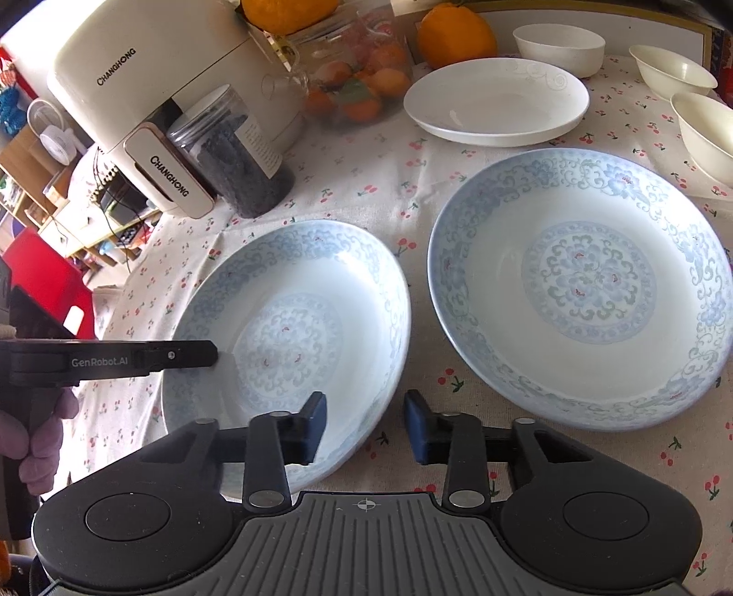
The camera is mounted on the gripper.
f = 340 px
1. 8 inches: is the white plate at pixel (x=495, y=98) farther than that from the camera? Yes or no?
Yes
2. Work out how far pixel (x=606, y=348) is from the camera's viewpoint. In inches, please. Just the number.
5.5
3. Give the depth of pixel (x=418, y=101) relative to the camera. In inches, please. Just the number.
10.9
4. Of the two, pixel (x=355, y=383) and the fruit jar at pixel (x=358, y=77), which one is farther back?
fruit jar at pixel (x=358, y=77)
